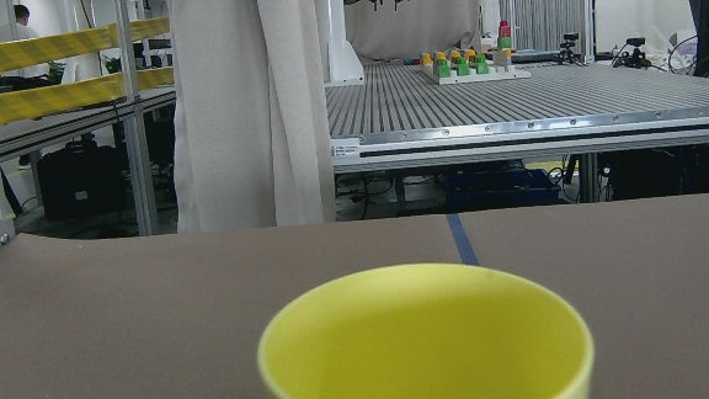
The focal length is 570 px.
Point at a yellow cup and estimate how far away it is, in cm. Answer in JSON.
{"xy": [417, 339], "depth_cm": 17.4}
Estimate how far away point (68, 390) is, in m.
0.28
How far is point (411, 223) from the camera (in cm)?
47.3
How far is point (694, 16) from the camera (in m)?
2.06
